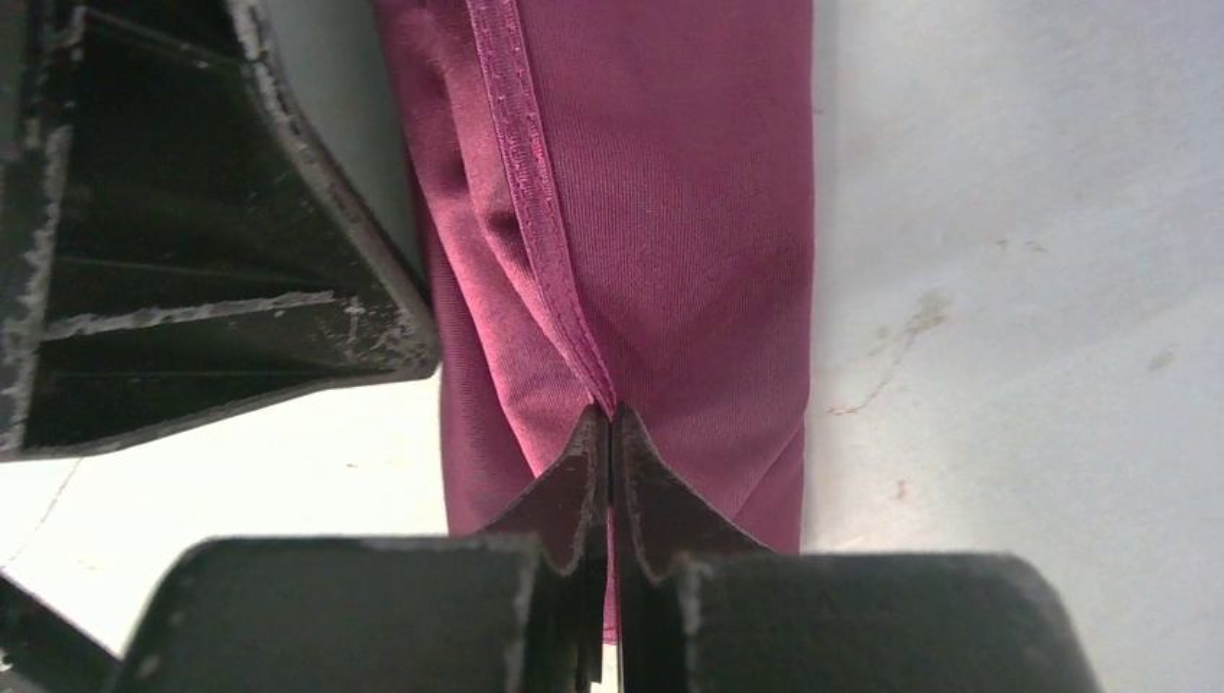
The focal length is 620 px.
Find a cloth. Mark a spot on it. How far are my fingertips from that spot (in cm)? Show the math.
Where the fingertips would meet: at (610, 417), depth ≈ 14.9 cm
Cloth: at (605, 116), depth ≈ 12.8 cm
Ahead = object depth − fingertip depth = 12.8 − 14.9 = -2.1 cm
Right of the fingertips ≈ -0.1 cm
Down from the fingertips ≈ -6.5 cm
Straight-line distance = √(ahead² + right² + down²) = √((-2.1)² + (-0.1)² + (-6.5)²) = 6.8 cm
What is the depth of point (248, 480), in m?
0.174
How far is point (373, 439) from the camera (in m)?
0.170
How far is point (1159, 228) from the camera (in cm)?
15.4
